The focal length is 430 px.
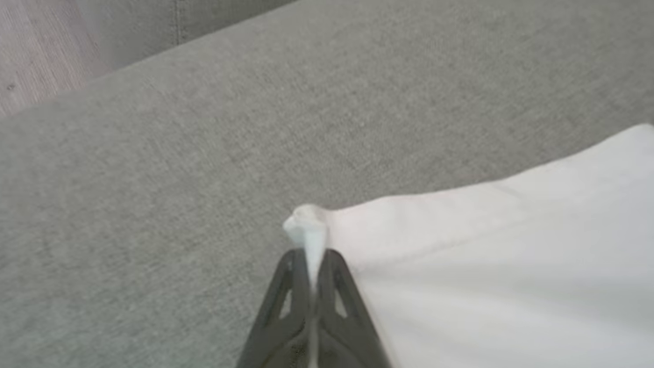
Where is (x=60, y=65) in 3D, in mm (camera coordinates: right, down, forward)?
(-371, -166, 596)

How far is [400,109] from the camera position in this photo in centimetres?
14.3

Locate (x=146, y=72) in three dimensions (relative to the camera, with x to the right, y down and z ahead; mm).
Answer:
(-65, -40, 156)

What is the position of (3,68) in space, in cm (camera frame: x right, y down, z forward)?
(-44.8, -16.2, 58.5)

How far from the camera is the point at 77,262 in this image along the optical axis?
0.109 m

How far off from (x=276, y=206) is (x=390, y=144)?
4.1 centimetres

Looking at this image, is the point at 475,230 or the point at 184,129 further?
the point at 184,129

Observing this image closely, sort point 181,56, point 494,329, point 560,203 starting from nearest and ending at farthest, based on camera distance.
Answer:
point 494,329 → point 560,203 → point 181,56

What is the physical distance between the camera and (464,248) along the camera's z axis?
11.3cm

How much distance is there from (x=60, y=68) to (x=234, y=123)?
23.05 inches

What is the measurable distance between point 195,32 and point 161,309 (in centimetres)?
23.3

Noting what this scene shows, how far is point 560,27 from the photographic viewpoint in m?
0.169

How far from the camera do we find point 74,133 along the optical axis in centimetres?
13.8

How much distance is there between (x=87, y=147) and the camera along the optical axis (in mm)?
133

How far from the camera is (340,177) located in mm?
127

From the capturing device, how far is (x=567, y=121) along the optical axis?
0.467 feet

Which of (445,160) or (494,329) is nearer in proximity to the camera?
(494,329)

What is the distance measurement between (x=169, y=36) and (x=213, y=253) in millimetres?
227

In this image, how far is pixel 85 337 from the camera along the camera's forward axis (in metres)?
0.099

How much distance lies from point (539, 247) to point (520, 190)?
0.064 ft

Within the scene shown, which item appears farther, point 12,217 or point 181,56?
point 181,56

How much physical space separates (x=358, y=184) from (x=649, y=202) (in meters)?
0.083

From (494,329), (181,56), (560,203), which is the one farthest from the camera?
(181,56)
